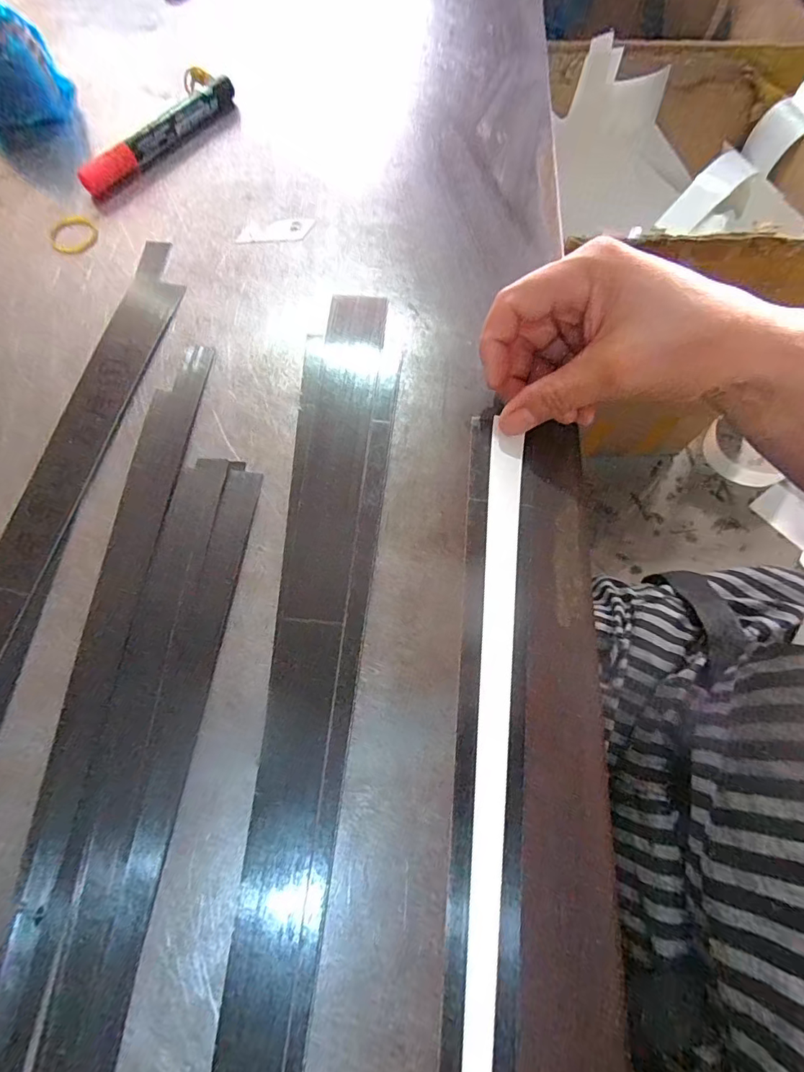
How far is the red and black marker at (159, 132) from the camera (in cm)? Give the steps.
Edges: (80, 184), (229, 77)
Real span across the line of sight ≈ 12.8 cm
Apparent span = √((229 - 80)² + (184 - 77)²) = 183 px
Focal length ≈ 470 px
Distance = focal length · real span / apparent span = 470 · 12.8 / 183 = 32.9 cm
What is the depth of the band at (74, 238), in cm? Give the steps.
Edges: (49, 236), (98, 236)
Real span across the line of sight ≈ 3.2 cm
Apparent span = 98 - 49 = 49 px
Distance = focal length · real span / apparent span = 470 · 3.2 / 49 = 30.7 cm
